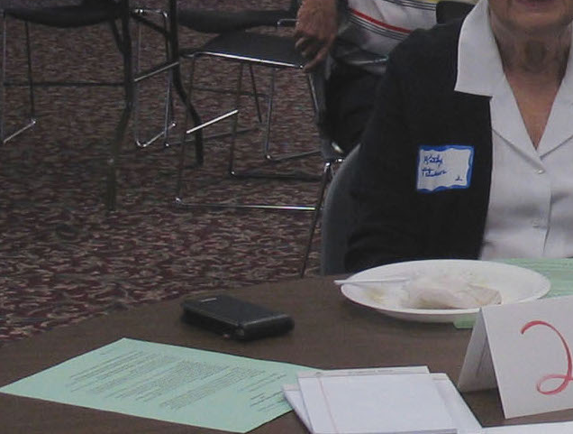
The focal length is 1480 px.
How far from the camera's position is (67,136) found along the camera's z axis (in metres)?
5.77

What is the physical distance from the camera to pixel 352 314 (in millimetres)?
1632

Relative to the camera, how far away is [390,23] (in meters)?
3.68

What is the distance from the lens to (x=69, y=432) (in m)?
1.31

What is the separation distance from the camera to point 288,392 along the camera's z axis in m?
1.39

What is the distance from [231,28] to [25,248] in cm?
128

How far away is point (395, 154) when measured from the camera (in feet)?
6.94

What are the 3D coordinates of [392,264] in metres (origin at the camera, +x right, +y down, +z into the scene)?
(0.12, 0.06, 1.74)

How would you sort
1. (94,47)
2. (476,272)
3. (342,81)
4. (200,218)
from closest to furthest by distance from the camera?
(476,272)
(342,81)
(200,218)
(94,47)

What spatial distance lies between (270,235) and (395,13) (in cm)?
110

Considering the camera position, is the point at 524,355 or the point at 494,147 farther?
the point at 494,147

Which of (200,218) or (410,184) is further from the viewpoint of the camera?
(200,218)

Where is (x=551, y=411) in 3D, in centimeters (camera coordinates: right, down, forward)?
(24, 18, 136)

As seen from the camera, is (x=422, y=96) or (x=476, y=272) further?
(x=422, y=96)

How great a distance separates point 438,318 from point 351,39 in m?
2.24

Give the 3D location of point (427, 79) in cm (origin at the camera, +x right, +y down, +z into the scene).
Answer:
(20, -20, 212)

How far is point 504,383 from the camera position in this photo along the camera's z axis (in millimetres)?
1344

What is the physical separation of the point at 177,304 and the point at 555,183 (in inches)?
25.8

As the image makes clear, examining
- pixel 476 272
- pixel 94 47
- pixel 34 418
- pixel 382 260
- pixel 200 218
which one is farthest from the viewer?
pixel 94 47

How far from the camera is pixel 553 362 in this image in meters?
1.37

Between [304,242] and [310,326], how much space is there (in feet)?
9.50

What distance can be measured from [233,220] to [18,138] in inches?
54.9

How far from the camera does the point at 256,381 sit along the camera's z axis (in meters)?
1.43
